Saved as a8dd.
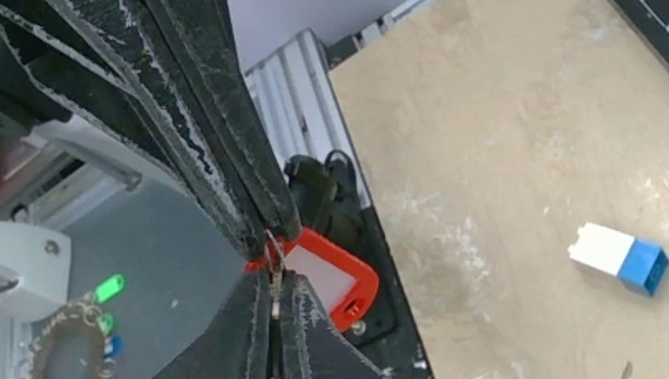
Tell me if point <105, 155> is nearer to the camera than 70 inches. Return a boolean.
True

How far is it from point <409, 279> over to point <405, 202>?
3.2 inches

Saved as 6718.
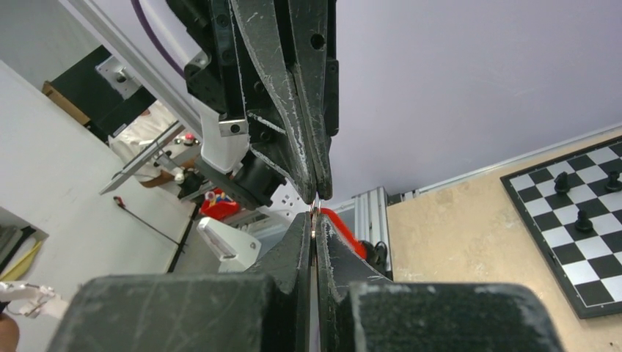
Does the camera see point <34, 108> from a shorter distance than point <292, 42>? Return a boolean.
False

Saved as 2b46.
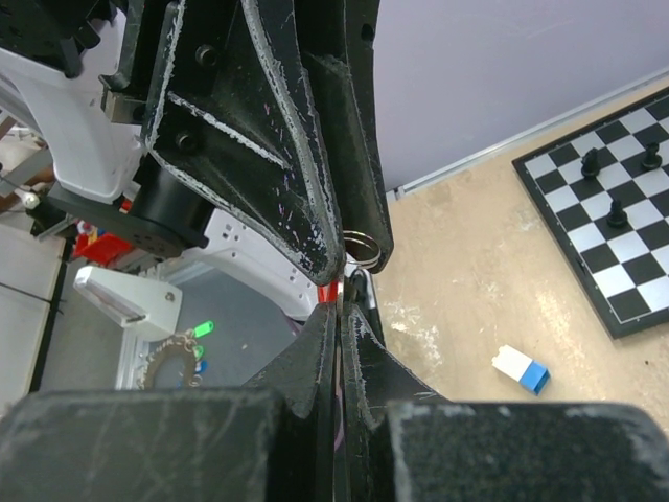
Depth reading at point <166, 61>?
5.6 inches

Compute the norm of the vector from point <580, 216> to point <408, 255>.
10.3 inches

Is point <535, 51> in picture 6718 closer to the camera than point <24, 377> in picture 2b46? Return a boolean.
True

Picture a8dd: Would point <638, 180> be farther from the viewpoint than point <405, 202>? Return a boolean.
False

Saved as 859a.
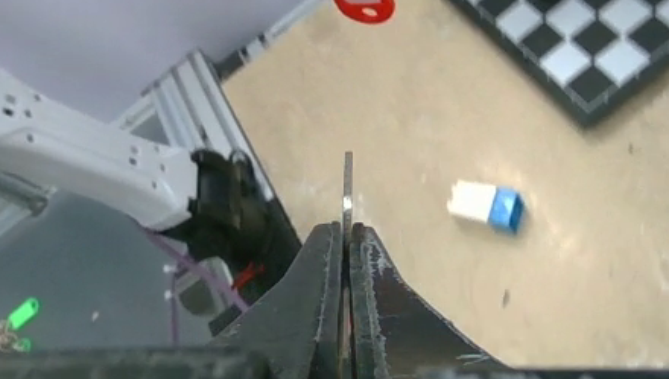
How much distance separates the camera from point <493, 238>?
24.0 inches

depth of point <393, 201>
26.5 inches

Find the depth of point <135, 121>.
34.8 inches

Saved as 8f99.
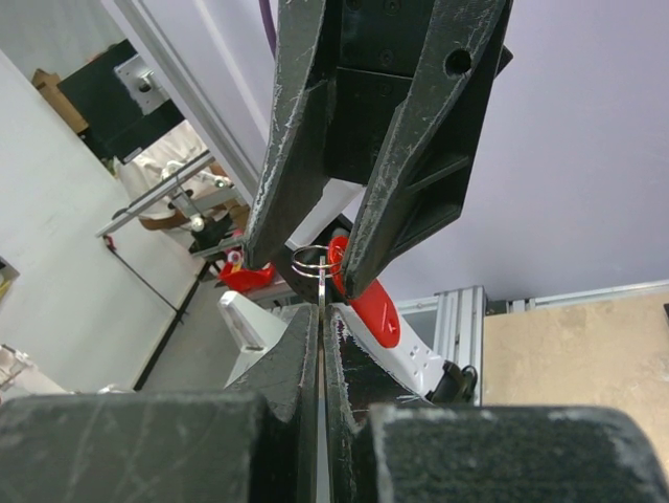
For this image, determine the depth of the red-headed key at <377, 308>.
21.8 inches

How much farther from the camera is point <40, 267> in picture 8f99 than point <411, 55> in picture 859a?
64.2 inches

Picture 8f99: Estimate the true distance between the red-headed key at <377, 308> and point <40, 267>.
95.3 inches

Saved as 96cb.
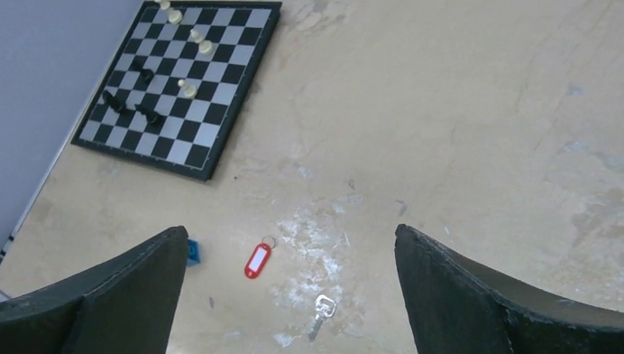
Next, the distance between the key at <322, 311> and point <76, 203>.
18.7 inches

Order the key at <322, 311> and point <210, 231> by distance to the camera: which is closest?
The key at <322, 311>

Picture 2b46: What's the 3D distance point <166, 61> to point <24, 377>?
114.8 inches

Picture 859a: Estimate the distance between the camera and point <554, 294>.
22.4 inches

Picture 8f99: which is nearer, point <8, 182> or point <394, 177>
Point <394, 177>

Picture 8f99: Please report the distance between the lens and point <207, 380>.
96.5 inches

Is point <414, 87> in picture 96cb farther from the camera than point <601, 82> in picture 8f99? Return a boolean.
False

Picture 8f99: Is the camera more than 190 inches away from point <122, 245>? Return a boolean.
False

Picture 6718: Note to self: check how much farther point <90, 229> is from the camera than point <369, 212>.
55.4 inches

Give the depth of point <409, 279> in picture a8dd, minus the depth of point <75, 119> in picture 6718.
-70.6 inches

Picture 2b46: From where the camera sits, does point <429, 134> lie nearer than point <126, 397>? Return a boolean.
False

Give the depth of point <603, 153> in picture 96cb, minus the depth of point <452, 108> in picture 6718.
-12.1 inches

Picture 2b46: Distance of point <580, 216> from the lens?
24.4 inches

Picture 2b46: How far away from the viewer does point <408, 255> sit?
29.7 inches

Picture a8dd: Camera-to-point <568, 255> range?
22.3 inches

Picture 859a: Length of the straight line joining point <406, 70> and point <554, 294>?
11.5 inches

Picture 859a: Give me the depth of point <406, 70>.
28.5 inches

